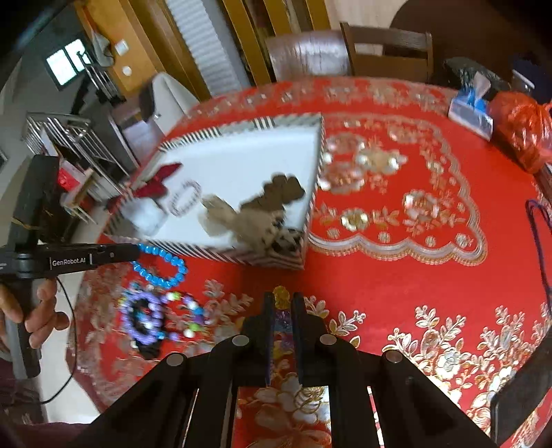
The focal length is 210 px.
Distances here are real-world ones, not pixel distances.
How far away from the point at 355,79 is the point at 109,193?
8.855 feet

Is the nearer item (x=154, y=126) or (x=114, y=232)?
(x=114, y=232)

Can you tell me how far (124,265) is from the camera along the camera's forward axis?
0.867 feet

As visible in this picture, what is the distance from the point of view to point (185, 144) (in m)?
0.355

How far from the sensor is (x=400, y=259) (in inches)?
6.86

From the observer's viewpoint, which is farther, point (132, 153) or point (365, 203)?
point (132, 153)

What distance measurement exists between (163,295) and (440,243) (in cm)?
30.6

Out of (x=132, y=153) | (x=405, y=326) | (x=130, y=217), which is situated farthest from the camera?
(x=132, y=153)

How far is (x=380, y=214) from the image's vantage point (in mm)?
203

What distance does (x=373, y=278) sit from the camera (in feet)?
0.570

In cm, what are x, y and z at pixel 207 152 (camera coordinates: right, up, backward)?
(-12.6, 16.4, -33.9)

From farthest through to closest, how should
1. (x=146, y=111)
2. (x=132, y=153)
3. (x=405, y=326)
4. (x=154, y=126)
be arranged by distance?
(x=132, y=153) → (x=154, y=126) → (x=146, y=111) → (x=405, y=326)

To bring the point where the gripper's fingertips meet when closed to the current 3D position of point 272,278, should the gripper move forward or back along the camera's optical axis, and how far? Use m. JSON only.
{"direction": "forward", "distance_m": 0.069}

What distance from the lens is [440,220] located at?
17.9 cm

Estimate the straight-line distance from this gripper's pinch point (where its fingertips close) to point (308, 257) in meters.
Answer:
0.079

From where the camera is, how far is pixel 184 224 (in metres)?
0.262

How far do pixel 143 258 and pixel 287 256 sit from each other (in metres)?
0.219

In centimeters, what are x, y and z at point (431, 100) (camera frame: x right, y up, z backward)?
(34.9, 33.1, -30.4)

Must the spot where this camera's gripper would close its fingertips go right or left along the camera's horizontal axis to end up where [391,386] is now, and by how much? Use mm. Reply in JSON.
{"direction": "right", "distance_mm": 34}

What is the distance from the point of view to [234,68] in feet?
2.619

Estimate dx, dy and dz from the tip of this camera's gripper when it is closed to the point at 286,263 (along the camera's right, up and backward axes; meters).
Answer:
(0.006, 0.020, -0.054)

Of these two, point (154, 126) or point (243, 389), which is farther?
point (154, 126)

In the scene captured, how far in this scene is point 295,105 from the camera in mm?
367

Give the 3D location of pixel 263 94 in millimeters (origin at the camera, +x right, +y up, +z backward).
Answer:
(-38, 386, -446)

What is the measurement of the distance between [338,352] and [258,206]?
0.596ft

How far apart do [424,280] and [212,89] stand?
4.091ft

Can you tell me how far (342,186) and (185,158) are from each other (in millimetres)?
294
